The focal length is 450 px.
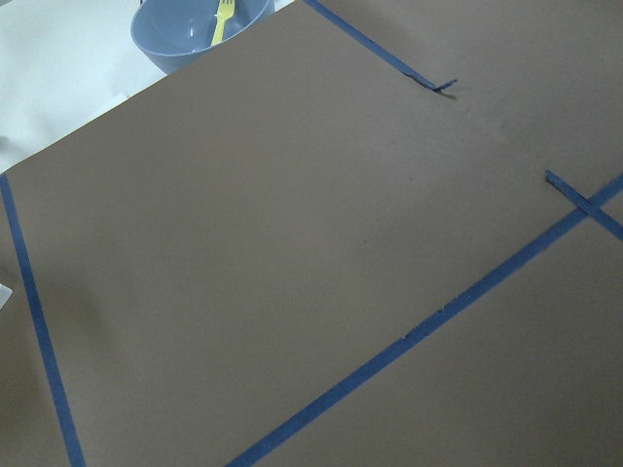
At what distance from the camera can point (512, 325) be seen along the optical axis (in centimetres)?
30.1

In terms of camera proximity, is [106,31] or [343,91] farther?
[106,31]

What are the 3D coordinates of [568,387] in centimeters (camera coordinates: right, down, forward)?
(15.7, 9.3, 27.6)

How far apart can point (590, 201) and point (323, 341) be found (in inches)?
8.72

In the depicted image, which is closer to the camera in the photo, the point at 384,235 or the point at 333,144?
the point at 384,235

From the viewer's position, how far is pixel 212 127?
45.7 centimetres

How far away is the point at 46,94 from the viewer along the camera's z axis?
0.726 m

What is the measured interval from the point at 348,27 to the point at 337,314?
0.328m

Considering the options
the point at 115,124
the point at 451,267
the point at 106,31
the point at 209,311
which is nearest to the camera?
the point at 451,267

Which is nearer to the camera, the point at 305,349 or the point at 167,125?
the point at 305,349

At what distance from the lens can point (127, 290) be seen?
38.0 centimetres

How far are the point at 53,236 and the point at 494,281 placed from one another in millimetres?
391

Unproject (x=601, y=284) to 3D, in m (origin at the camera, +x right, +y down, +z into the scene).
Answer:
(0.194, 0.033, 0.302)

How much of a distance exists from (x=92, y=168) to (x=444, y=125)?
0.348 meters

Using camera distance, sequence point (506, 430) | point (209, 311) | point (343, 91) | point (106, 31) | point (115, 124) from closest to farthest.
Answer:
point (506, 430) < point (209, 311) < point (343, 91) < point (115, 124) < point (106, 31)

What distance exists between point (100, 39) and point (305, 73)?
49.7cm

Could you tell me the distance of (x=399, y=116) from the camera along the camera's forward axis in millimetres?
414

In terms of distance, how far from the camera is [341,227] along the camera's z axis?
1.205 ft

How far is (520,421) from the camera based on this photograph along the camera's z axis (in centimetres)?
27.2

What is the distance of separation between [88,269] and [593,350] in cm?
39.5

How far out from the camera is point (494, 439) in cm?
27.1

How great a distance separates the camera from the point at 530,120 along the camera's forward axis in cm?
38.2

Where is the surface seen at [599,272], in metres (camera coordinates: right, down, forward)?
(0.195, 0.025, 0.306)
